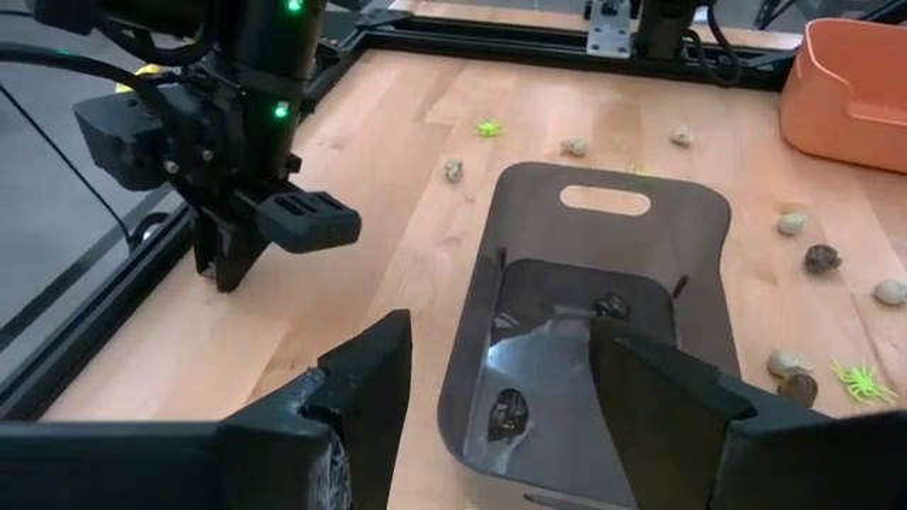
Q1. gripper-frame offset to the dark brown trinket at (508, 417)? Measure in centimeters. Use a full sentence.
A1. Using the gripper's own axes, the move from the fingertips to the dark brown trinket at (508, 417) is 1.8 centimeters to the right, 11.6 centimeters down and 11.6 centimeters forward.

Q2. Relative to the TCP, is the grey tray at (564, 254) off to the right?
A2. yes

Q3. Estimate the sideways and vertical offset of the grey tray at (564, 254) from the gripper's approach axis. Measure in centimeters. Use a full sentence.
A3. In the gripper frame, pointing the fingers straight at the grey tray at (564, 254) calls for a shift of 6.8 centimeters to the right and 5.6 centimeters down.

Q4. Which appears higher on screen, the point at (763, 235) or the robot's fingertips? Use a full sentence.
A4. In the camera image, the point at (763, 235) appears higher than the robot's fingertips.

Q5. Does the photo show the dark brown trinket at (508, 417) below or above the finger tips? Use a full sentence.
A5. The dark brown trinket at (508, 417) appears below the finger tips in the photo.

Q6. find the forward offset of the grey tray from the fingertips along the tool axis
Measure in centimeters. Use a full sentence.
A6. Along where the gripper points, the separation between its tips and the grey tray is 22.4 centimeters.

